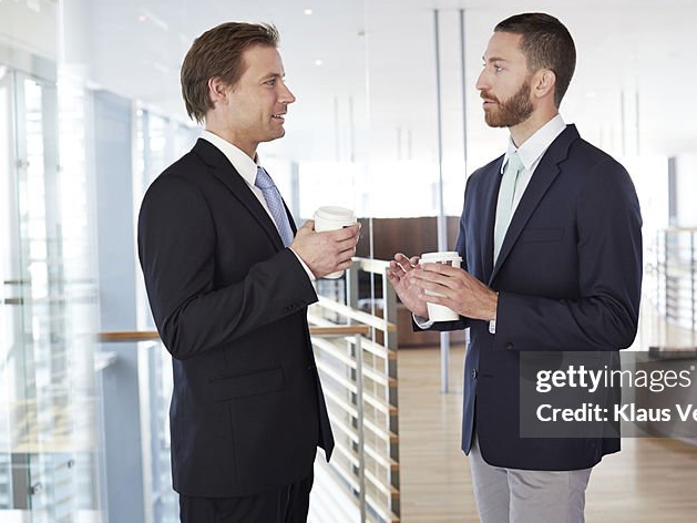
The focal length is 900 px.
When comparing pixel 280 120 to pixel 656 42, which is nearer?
pixel 280 120

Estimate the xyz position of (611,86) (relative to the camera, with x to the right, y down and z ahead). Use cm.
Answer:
(298, -198, 1002)

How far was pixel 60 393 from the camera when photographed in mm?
2561

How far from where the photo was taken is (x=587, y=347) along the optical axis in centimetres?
170

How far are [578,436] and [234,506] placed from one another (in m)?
0.67

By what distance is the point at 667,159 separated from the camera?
20991 mm

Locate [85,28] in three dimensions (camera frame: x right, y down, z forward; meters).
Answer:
(-0.91, -0.81, 3.19)

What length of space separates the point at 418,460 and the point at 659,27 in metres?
4.14

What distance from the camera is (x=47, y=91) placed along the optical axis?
2538 millimetres

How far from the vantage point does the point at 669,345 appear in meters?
9.97

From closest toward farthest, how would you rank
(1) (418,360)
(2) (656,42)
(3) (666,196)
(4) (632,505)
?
(4) (632,505)
(2) (656,42)
(1) (418,360)
(3) (666,196)

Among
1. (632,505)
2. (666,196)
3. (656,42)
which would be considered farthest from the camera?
(666,196)

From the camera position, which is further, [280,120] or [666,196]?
[666,196]

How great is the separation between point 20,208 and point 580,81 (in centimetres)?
822

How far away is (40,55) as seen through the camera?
2.51m

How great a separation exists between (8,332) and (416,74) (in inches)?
277

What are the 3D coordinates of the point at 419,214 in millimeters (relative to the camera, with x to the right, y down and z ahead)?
(963, -637, 12101)

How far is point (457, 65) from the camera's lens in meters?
8.35

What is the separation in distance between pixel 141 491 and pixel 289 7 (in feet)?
6.04

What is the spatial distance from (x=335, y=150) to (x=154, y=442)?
1270 mm

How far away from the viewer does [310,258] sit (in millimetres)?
1592

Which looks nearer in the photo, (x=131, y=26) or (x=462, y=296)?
(x=462, y=296)

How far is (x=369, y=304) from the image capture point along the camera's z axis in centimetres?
431
